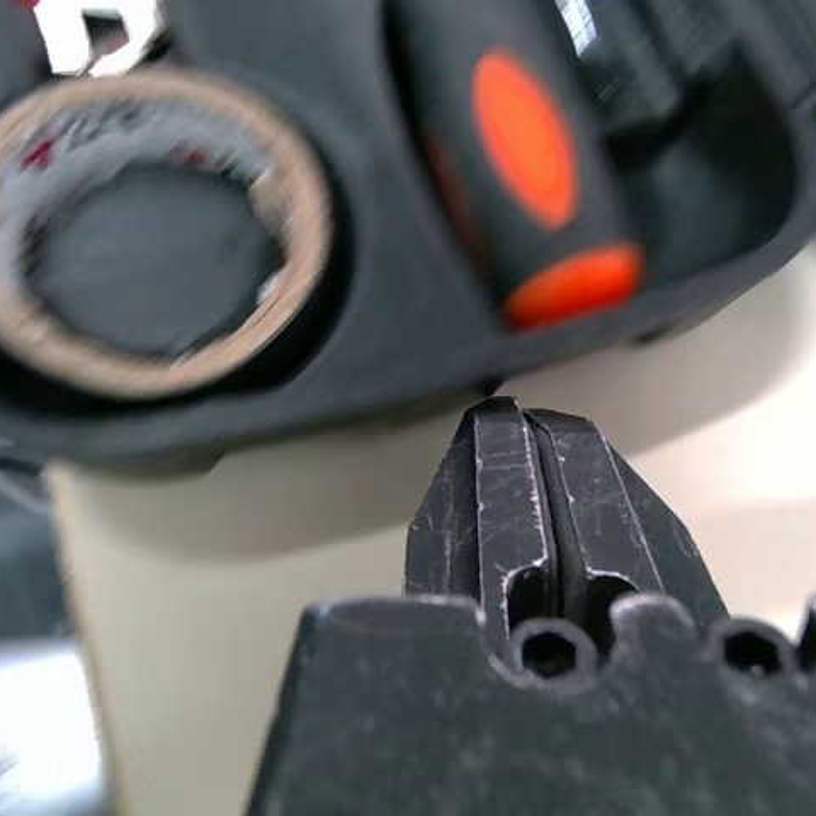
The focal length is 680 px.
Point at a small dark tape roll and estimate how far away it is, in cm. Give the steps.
Pixel: (136, 228)
Endpoints: (10, 354), (263, 102)
Span in the image = sqrt((263 - 10)**2 + (354 - 102)**2) = 357 px
Real span ~ 5.0 cm
Distance = focal length * real span / span in the image = 680 * 5.0 / 357 = 9.5 cm
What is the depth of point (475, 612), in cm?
5.3
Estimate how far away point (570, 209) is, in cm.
10.6
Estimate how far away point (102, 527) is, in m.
0.105
